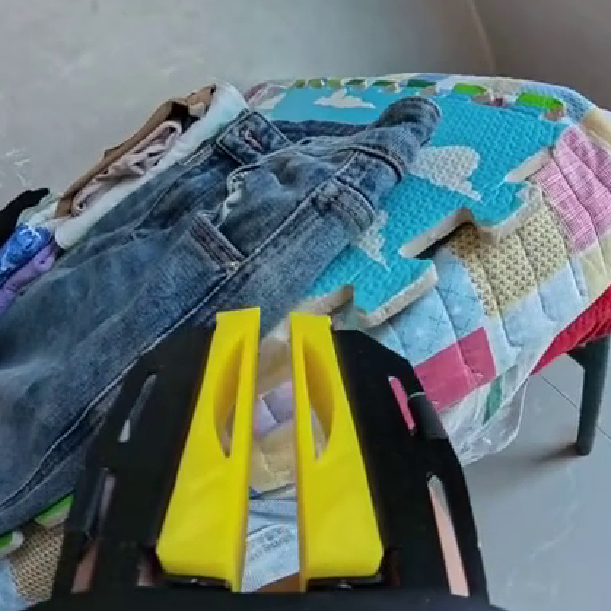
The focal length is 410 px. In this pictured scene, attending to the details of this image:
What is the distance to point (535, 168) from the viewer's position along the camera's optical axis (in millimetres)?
236

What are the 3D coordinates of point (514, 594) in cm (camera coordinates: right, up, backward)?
(37.2, -48.9, -55.3)

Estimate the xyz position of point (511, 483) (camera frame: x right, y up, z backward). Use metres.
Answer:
(0.405, -0.339, -0.699)

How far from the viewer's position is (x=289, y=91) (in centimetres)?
72.5

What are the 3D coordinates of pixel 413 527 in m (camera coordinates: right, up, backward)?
(0.019, -0.038, -0.063)

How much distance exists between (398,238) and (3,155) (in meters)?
1.147

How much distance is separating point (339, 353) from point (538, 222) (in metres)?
0.197

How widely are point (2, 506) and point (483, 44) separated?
1758mm

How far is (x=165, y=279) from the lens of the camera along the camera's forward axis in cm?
23.7

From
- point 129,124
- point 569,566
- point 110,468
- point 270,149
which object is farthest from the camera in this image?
point 129,124

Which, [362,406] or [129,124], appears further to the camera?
[129,124]

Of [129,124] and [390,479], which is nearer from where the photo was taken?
[390,479]

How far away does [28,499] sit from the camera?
21.6 centimetres

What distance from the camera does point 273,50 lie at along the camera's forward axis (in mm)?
1042

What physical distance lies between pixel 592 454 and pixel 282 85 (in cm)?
100.8

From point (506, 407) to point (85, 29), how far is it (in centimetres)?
120.1

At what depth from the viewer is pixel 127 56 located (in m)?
0.903

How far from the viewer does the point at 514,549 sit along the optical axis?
0.609 metres

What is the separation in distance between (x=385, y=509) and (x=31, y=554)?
0.303 m

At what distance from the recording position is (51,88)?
0.860 meters

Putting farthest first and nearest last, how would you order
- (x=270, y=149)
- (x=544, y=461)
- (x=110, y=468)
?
(x=544, y=461), (x=270, y=149), (x=110, y=468)

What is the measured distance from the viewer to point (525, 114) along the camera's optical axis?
26.4cm
